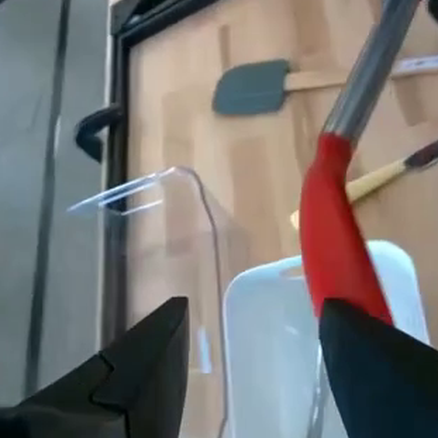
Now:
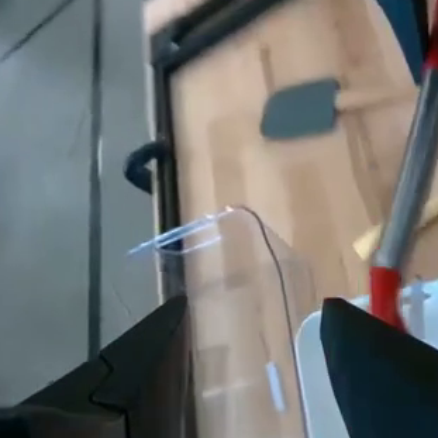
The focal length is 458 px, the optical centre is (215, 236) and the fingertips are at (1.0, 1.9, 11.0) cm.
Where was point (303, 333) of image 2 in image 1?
[229, 295]
